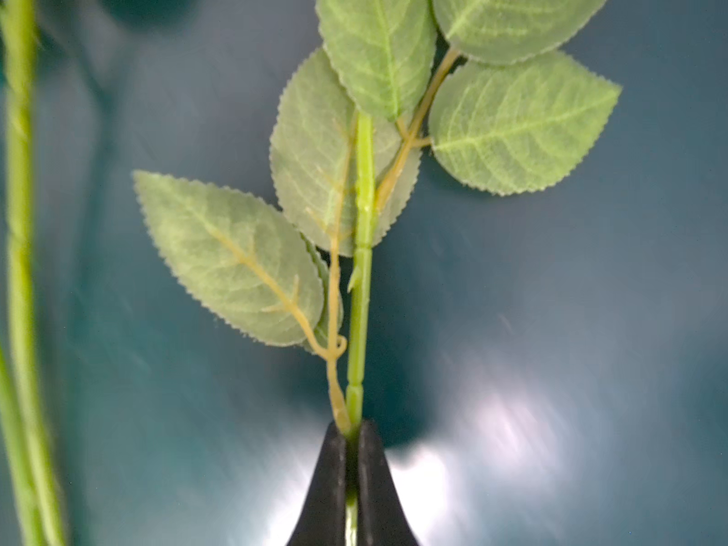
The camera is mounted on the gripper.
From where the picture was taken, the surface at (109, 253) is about 96 millimeters away.
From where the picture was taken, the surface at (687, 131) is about 95 millimeters away.
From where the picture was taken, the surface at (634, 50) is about 93 millimeters away.
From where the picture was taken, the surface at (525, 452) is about 103 millimeters away.
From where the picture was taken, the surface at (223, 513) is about 104 millimeters away.
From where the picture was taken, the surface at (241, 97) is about 92 millimeters away.
